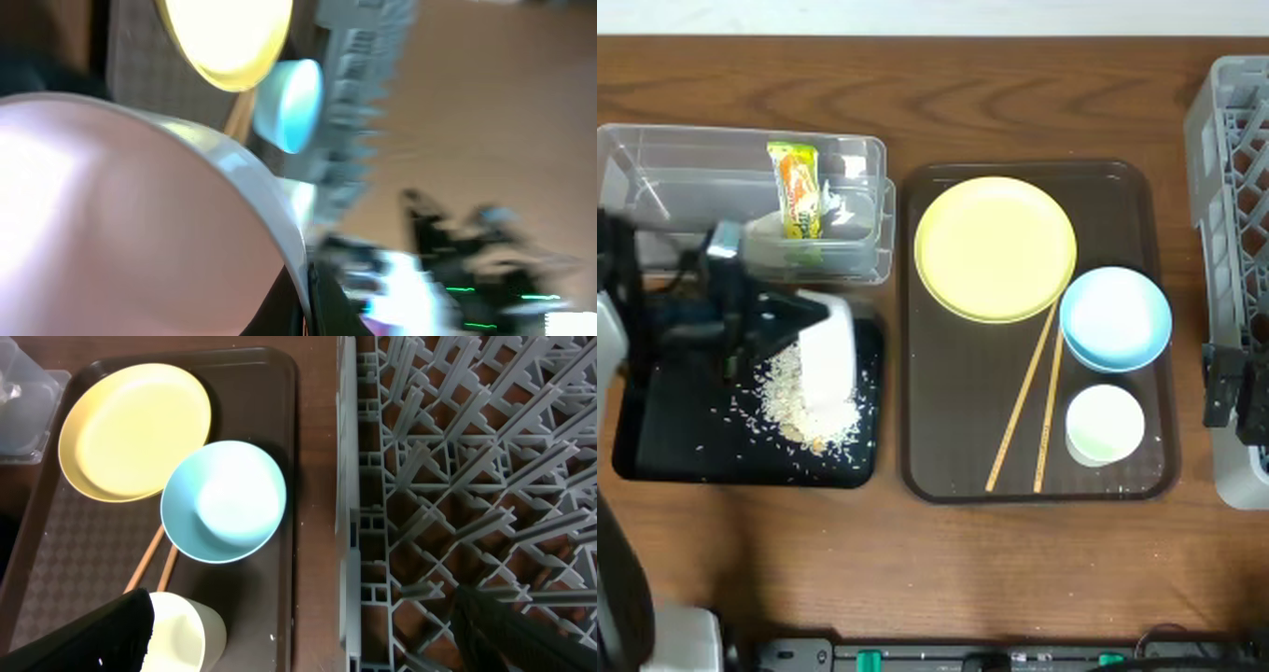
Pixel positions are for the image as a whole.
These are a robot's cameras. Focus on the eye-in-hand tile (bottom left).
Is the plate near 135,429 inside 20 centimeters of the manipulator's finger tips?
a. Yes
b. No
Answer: b
